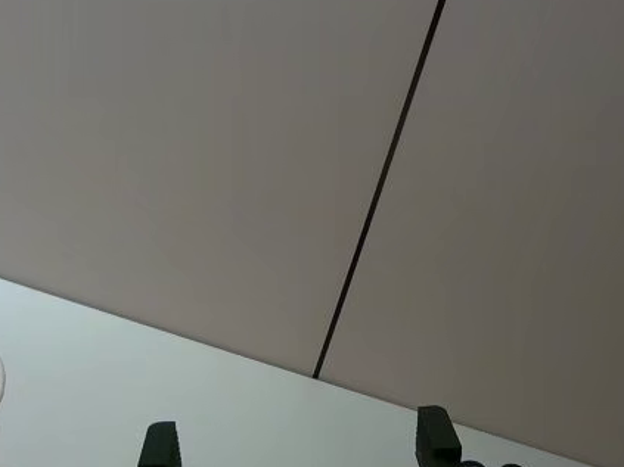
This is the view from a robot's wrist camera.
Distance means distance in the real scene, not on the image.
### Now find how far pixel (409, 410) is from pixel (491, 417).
0.067 m

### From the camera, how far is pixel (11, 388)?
0.391 m

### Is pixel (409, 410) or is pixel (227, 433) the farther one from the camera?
Pixel (409, 410)

